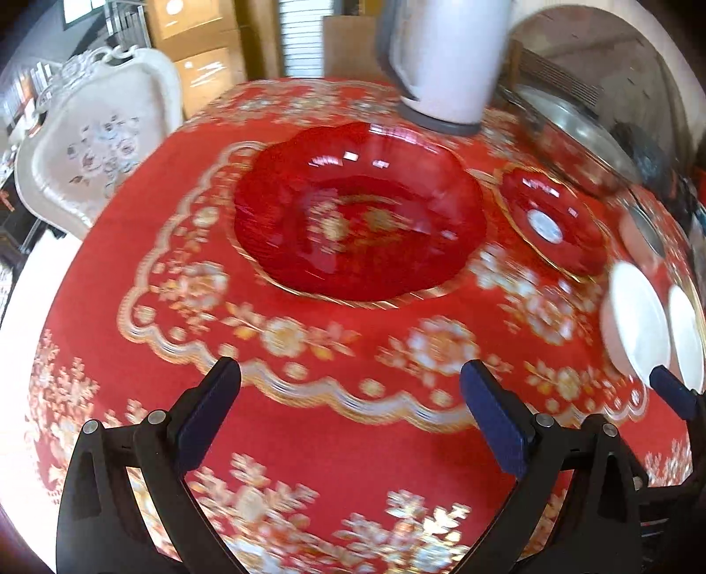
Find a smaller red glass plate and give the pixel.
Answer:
[554, 219]

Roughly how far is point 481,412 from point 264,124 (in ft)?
1.366

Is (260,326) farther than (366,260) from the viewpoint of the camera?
No

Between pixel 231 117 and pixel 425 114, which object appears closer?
pixel 425 114

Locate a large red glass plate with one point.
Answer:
(358, 221)

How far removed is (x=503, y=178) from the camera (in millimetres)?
241

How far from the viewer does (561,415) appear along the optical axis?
0.500 feet

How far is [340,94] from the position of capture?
15.28 inches

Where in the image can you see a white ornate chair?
(97, 146)

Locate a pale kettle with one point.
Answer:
(450,58)

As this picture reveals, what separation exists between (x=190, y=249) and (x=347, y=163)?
173mm

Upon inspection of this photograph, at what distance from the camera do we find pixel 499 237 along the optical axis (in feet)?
0.768

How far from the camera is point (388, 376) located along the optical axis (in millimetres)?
174

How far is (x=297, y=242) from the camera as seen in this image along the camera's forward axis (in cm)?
22.4

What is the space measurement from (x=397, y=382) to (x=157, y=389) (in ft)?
0.592

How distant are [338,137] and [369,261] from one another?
0.127m

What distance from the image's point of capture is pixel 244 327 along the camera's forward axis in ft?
0.616

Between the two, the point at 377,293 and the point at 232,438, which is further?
the point at 377,293

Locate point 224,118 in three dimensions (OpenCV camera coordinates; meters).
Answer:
(-0.209, -0.283, 0.355)

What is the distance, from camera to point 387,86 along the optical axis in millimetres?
420

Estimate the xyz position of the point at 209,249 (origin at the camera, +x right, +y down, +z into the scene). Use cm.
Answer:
(-12.6, -3.5, 22.2)
